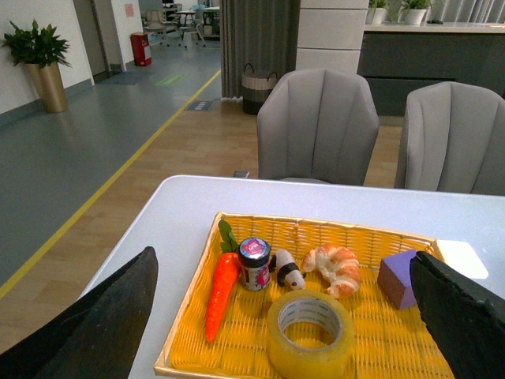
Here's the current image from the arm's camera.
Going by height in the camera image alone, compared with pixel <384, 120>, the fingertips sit lower.
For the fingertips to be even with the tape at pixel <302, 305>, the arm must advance 223 millimeters.
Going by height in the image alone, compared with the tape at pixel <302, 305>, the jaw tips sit higher.
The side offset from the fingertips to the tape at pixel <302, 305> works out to 63 millimeters right.
